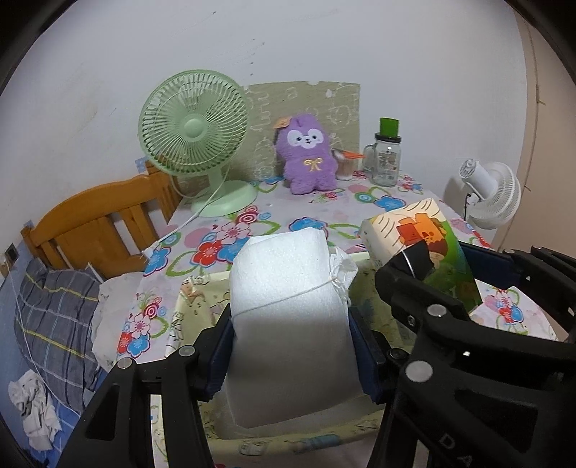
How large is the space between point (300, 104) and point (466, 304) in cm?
61.7

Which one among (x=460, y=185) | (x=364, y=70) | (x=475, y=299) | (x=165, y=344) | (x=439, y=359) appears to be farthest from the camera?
(x=460, y=185)

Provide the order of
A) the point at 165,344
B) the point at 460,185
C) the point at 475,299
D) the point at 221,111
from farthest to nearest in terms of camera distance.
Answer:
the point at 460,185 > the point at 221,111 > the point at 165,344 > the point at 475,299

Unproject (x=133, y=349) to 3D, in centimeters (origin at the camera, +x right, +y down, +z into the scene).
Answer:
(-22.1, 13.8, 23.3)

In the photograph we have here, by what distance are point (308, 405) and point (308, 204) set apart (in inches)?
17.83

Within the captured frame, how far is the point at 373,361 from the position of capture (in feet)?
0.214

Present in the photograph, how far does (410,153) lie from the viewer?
0.647 meters

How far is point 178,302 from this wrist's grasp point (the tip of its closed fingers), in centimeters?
10.9

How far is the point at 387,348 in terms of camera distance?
0.072m

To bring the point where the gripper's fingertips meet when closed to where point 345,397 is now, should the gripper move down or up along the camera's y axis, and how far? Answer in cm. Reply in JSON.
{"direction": "down", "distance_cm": 3.2}

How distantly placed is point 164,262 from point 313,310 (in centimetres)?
38.0

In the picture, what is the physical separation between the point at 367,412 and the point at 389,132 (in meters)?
0.582

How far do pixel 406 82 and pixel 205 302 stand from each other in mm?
801

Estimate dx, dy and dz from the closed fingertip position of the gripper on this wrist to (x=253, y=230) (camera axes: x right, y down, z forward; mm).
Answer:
(-72, -76, 301)

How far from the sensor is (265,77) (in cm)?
45.5

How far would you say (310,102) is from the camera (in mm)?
517

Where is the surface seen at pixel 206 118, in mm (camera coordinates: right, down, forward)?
(-148, -234, 318)

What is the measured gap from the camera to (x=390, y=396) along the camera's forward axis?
0.179 ft

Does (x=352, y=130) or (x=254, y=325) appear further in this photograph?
(x=352, y=130)

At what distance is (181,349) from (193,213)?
0.493 metres

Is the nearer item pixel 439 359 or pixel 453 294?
pixel 439 359

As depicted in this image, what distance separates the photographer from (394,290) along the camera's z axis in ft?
0.303

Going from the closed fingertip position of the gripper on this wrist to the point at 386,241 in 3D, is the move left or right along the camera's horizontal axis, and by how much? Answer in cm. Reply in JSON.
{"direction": "right", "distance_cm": 4.9}

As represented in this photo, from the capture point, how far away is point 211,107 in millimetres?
314

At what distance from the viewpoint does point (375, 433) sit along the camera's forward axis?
90 millimetres

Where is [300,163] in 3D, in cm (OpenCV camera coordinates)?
(2.5, -21.4, 50.5)
